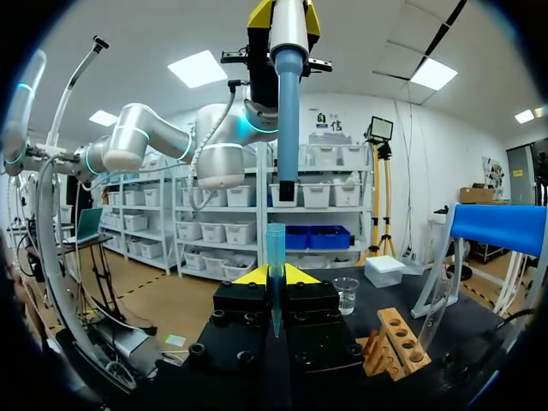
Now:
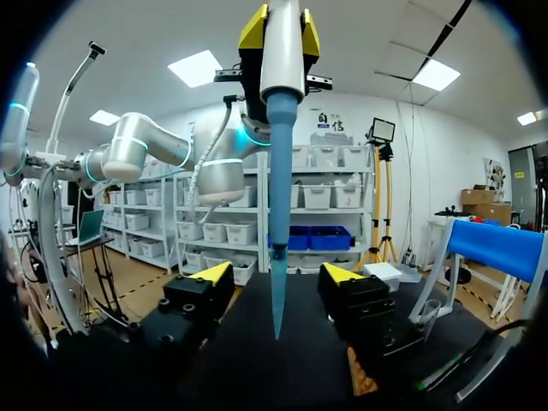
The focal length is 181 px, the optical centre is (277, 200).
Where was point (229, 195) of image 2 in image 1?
[230, 179]
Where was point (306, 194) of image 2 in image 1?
[305, 193]
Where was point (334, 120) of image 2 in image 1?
[332, 120]
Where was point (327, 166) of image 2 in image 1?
[326, 165]
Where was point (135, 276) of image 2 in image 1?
[134, 276]
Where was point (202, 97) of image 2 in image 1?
[201, 97]
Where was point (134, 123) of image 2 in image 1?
[136, 113]
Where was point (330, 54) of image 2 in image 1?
[328, 54]
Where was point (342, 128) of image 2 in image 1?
[340, 128]
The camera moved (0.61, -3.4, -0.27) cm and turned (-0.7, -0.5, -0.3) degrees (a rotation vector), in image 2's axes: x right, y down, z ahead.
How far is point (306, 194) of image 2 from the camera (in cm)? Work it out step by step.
Same point in image 1: (305, 193)
Lens distortion: small
Without the rotation = (305, 193) rotated by (0.7, 0.5, 0.3) degrees = (307, 191)
Disparity in y = 191 - 194 = -3 px, too small to triangulate
Depth: about 173.4 cm
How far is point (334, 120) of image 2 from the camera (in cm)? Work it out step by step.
Same point in image 1: (332, 120)
Lens distortion: too large to triangulate
Depth: about 227.4 cm
